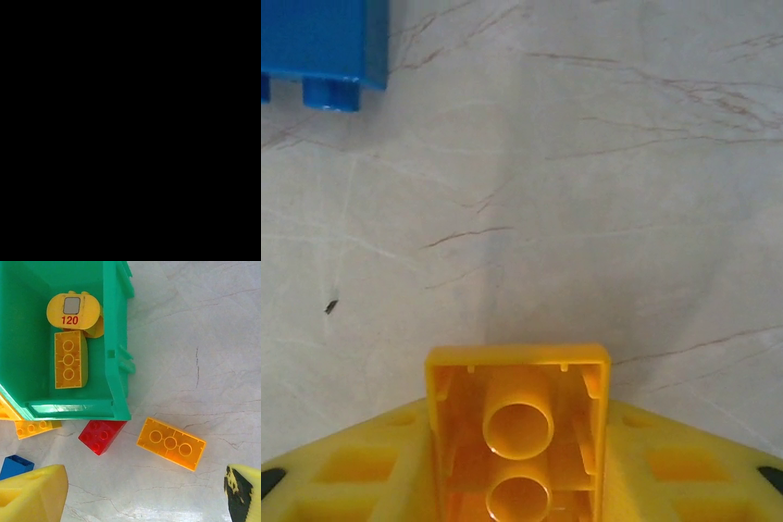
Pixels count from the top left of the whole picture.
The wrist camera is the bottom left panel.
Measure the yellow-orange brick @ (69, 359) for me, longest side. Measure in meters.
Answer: 0.064 m.
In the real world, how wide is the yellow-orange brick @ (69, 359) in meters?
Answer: 0.036 m.
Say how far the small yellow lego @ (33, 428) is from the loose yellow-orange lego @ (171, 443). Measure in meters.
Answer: 0.160 m.
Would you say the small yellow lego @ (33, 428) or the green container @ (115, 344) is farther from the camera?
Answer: The small yellow lego.
